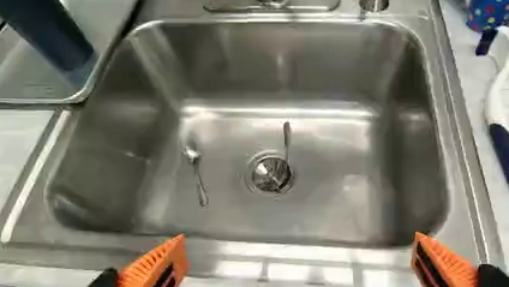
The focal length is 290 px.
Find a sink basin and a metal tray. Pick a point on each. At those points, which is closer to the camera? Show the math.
Sink basin: at (377, 169), depth ≈ 58.0 cm
Metal tray: at (10, 73), depth ≈ 49.6 cm
Depths: 49.6 < 58.0
Closer: metal tray
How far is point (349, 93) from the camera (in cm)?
61.9
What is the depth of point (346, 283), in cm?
31.1
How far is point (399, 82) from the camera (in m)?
0.526
